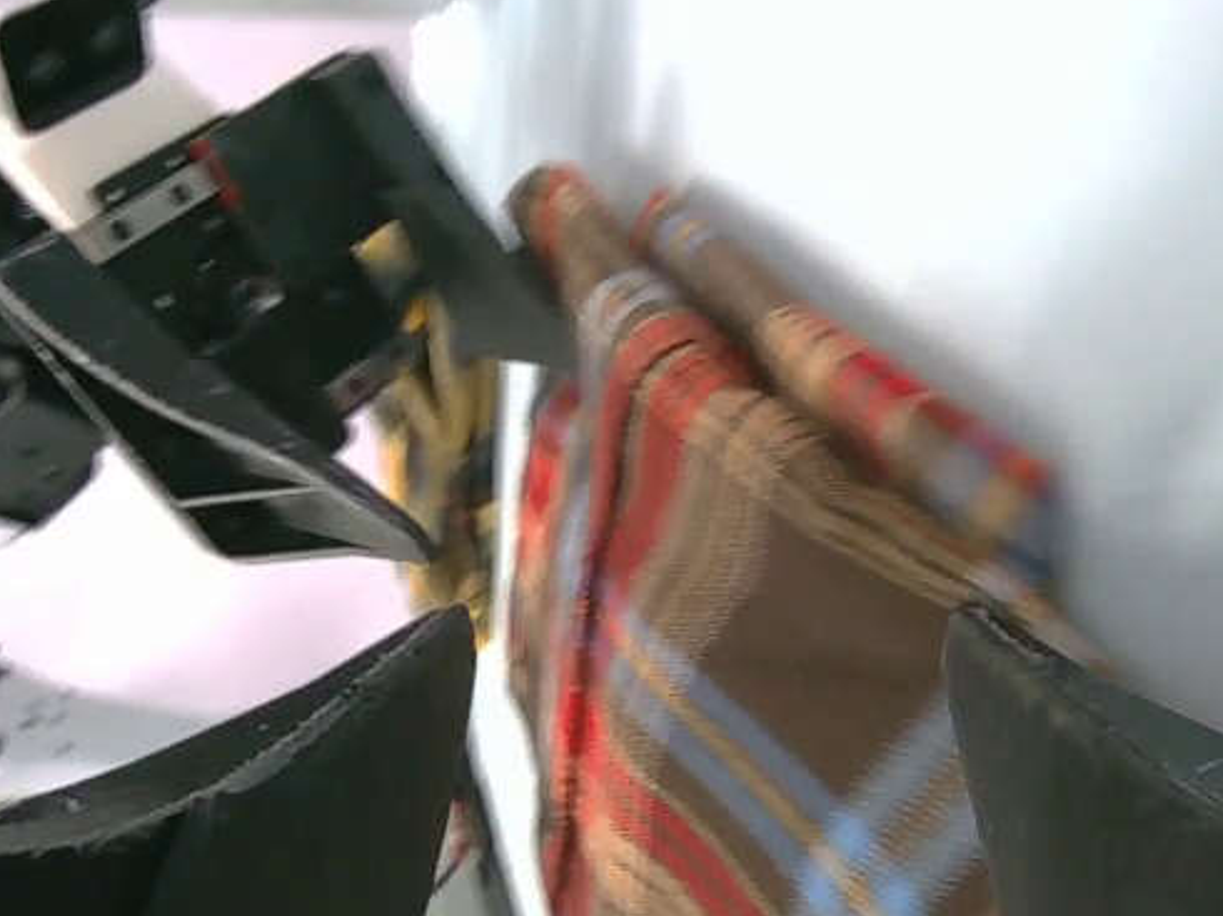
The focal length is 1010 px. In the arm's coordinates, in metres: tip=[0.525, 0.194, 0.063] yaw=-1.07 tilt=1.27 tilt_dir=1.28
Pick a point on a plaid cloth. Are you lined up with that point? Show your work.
Plaid cloth: pixel (762, 517)
Where the gripper would land if lowered vertically: (919, 569)
Offset right in the picture ≈ -0.039 m
Offset up in the picture ≈ 0.003 m
Picture right, in the arm's axes = (cos(yaw), sin(yaw)) = (cos(-1.07), sin(-1.07)) = (0.480, -0.877)
Picture up, in the arm's axes = (-sin(yaw), cos(yaw)) = (0.877, 0.480)
Move = offset right × picture right + offset up × picture up = -0.039 × (0.480, -0.877) + 0.003 × (0.877, 0.480) = (-0.016, 0.036) m
Target = tip + move = (0.525, 0.194) + (-0.016, 0.036) = (0.509, 0.230) m
Length of the move = √((-0.016)² + 0.036²) = 0.039 m
Lined up (within 0.02 m)? 0.039 ≥ 0.02, so no
